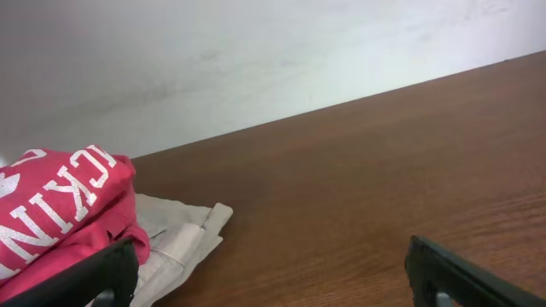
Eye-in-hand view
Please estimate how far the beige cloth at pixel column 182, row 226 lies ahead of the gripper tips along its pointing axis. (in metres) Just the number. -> 0.147
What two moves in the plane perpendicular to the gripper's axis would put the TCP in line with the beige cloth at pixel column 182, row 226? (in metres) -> left: 0.091, down: 0.116
